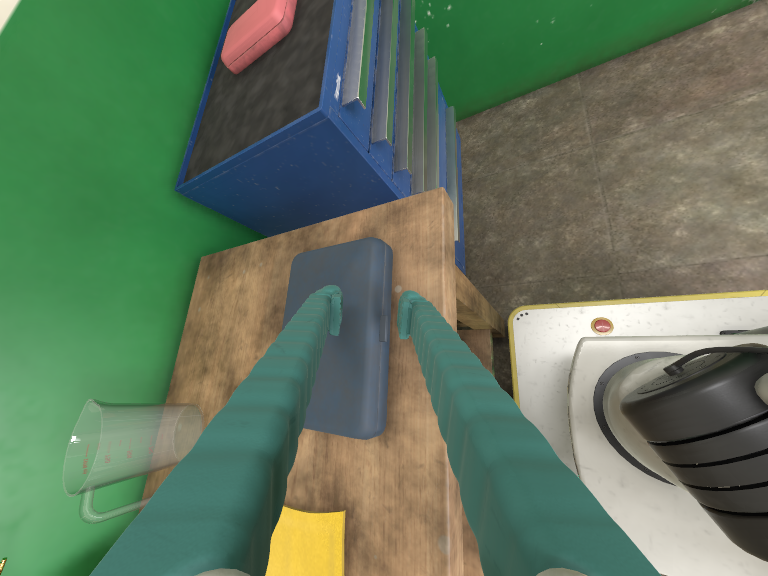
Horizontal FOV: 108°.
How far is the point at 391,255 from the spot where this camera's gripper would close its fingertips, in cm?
11.3

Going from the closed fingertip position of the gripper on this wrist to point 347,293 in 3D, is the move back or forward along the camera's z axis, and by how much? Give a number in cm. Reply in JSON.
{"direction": "forward", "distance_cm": 5.9}

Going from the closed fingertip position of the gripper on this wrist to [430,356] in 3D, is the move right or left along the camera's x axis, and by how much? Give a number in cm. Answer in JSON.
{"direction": "right", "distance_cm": 4.2}

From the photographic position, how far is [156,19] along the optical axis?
66.4cm

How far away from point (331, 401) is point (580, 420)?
18.95 inches

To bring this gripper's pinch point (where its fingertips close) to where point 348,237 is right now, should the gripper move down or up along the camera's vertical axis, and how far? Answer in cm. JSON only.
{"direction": "up", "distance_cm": 10.6}

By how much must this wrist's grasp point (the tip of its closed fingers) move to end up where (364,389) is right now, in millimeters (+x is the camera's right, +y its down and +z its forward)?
(-7, 89, 11)

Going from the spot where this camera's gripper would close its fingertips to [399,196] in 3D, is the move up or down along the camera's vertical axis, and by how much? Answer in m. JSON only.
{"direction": "up", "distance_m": 0.235}

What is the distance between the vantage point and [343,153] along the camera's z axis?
1.686 feet

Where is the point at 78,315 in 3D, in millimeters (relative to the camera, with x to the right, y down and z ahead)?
(-550, 50, 503)

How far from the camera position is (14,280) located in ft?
1.463

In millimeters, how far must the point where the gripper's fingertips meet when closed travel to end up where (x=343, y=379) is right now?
93

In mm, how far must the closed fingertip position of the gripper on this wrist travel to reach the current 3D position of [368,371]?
72

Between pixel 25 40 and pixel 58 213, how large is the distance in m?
0.299

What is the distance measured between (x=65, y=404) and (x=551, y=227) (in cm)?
145.1

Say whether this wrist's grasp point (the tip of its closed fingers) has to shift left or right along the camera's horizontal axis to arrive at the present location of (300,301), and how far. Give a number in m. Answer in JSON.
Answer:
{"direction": "left", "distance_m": 0.105}

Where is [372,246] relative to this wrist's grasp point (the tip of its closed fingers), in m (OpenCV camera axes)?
(0.000, -0.078, 0.060)

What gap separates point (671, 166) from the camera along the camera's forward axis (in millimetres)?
980

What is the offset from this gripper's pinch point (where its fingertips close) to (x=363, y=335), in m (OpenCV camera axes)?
(-0.010, 0.032, 0.029)

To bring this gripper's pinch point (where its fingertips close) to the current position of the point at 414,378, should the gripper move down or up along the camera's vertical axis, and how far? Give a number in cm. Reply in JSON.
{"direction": "down", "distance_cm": 8.3}
